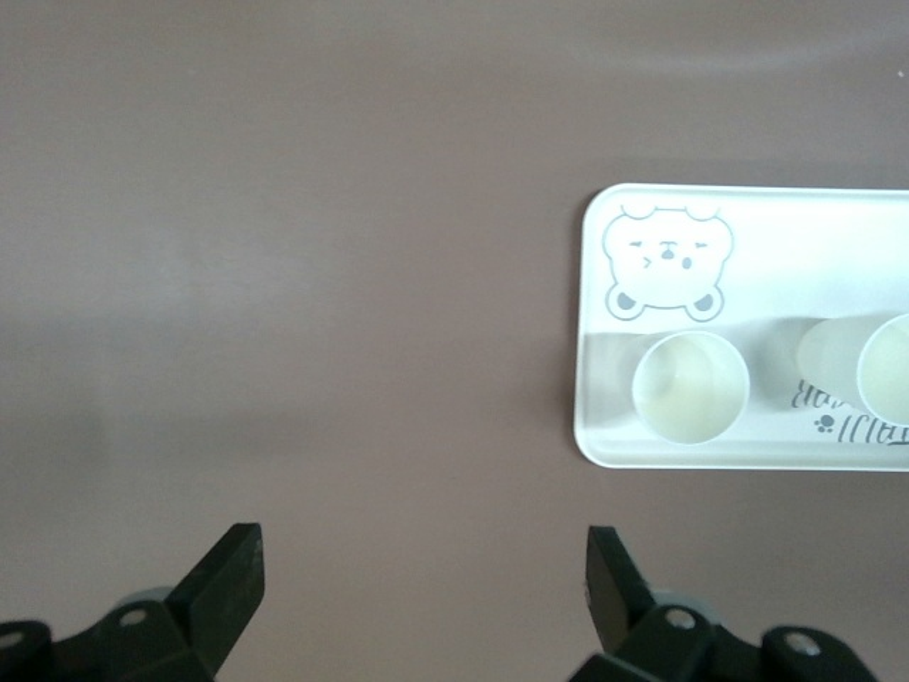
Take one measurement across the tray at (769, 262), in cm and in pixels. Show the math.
Physical size ≈ 22.2 cm
Edge pixels: (741, 468), (744, 188)
Size in pixels = √((744 - 741)² + (468 - 188)²) = 280 px
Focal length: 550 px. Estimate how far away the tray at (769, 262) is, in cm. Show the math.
Distance = focal length · physical size / size in pixels = 550 · 22.2 / 280 = 43.6 cm
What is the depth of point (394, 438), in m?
0.445
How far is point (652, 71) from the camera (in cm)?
41.5
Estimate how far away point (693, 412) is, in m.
0.432
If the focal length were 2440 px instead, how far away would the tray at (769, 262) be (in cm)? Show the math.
Distance = focal length · physical size / size in pixels = 2440 · 22.2 / 280 = 193.5 cm
